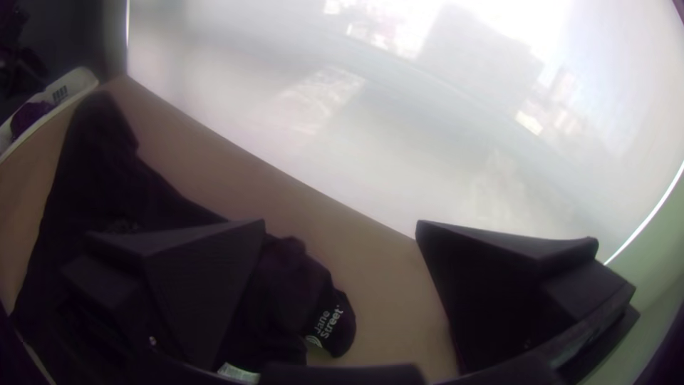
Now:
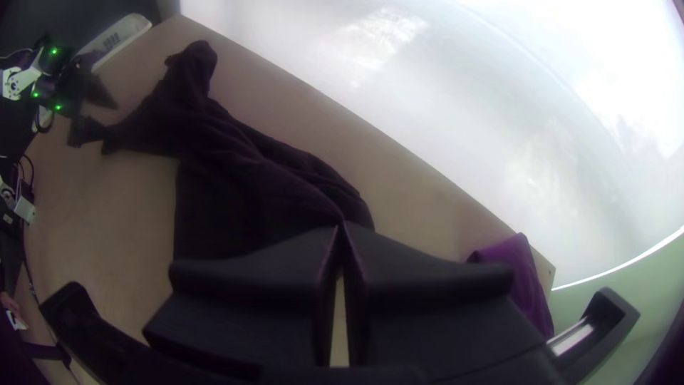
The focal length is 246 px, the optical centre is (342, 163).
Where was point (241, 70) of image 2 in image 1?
[182, 140]
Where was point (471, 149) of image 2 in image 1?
[417, 200]
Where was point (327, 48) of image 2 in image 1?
[265, 115]
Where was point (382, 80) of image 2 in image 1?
[322, 145]
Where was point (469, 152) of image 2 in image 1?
[416, 203]
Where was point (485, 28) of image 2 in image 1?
[421, 80]
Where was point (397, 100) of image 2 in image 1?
[338, 163]
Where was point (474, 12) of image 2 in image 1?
[410, 66]
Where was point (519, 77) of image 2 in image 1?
[458, 122]
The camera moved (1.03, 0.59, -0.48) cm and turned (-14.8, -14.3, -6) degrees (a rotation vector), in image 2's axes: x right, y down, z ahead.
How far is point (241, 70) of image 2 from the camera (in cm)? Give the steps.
Same point in image 1: (182, 140)
Lens distortion: too large to triangulate
Depth: about 43.0 cm
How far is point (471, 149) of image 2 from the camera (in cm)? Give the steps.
Same point in image 1: (417, 200)
Lens distortion: too large to triangulate
Depth: about 44.2 cm
